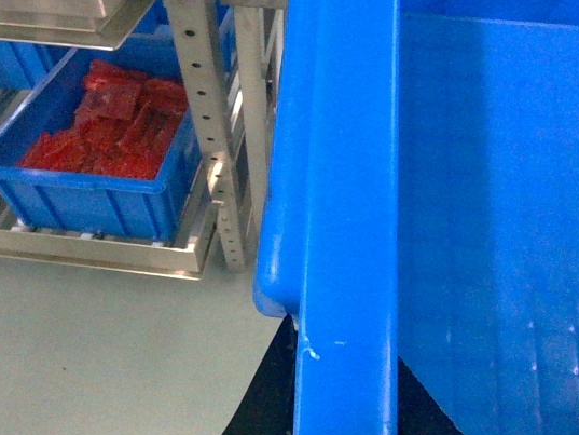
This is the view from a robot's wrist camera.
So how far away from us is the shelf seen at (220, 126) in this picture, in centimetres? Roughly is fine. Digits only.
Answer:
75
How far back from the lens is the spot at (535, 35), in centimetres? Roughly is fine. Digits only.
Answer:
28
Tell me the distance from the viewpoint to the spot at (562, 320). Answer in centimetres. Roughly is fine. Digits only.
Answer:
22
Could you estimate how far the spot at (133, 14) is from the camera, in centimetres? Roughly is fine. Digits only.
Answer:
47
